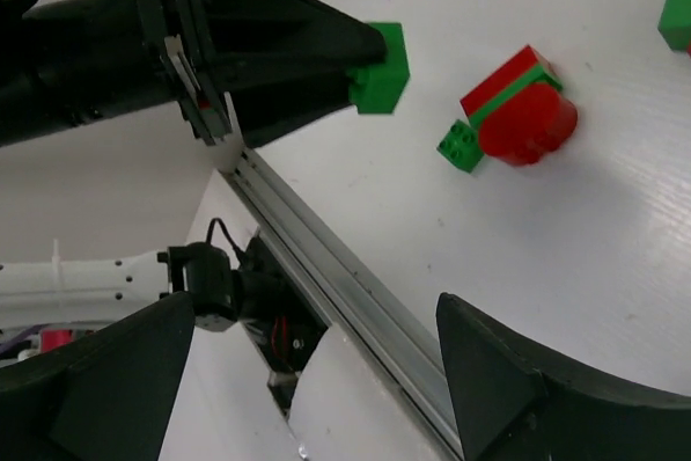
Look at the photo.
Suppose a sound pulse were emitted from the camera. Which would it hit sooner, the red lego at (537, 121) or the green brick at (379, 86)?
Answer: the green brick
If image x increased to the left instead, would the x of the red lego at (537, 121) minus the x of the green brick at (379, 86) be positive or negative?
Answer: negative
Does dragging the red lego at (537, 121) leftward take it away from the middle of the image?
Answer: no
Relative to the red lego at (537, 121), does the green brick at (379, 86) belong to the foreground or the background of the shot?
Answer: the foreground
